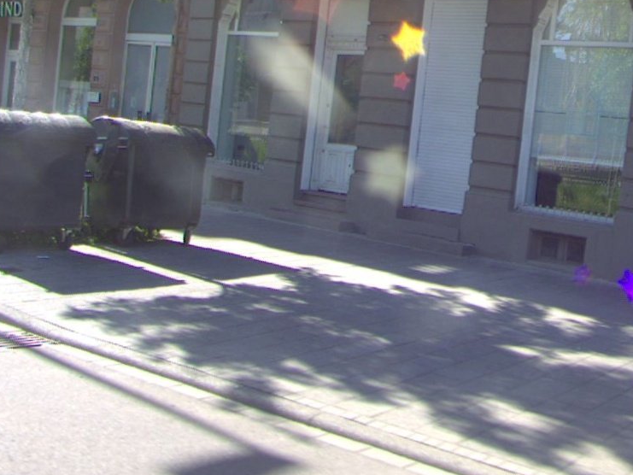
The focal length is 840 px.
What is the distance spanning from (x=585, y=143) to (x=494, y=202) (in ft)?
5.07

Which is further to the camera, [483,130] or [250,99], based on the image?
[250,99]

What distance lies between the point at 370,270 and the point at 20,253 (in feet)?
12.2

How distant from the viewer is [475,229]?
477 inches

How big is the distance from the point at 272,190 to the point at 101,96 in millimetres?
5249

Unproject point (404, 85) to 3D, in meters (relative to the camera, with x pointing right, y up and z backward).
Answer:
(1.35, 2.27, -12.94)

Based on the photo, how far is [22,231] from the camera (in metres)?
9.54

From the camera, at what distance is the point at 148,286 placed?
8.39m

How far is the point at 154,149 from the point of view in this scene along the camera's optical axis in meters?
10.4

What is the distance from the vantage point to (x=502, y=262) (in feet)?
37.8

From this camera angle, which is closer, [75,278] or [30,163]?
[75,278]

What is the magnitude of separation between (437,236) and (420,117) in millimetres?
1926

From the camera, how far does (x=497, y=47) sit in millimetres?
11788

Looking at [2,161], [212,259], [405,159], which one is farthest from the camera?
[405,159]

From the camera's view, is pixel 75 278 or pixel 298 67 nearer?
pixel 75 278

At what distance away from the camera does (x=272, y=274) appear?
9.43 metres

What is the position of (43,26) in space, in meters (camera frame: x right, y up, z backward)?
(-5.78, 4.45, -19.64)

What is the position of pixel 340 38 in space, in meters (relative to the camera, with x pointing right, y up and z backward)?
(0.41, 3.26, -14.36)

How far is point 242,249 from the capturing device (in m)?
11.1

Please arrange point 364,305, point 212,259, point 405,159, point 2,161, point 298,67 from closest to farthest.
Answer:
point 364,305 < point 2,161 < point 212,259 < point 405,159 < point 298,67

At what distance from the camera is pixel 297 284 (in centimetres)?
898

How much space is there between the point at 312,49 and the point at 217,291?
707 cm

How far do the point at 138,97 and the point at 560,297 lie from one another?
37.2 ft
